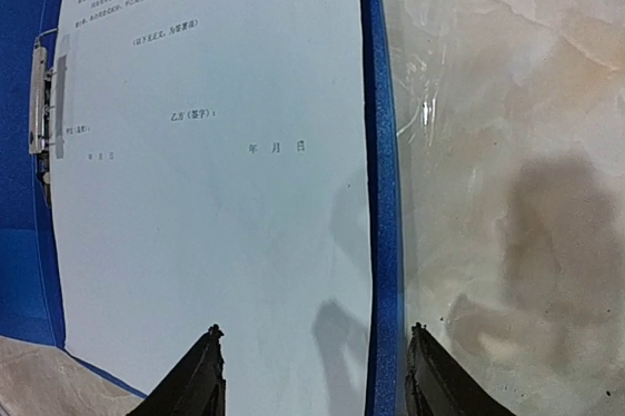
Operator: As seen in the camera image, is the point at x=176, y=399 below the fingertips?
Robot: Yes.
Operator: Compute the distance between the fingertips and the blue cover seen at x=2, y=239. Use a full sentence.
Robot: Distance from the claw tips to the blue cover seen at x=2, y=239 is estimated at 278mm.
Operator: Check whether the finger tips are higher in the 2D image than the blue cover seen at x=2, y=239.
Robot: No.
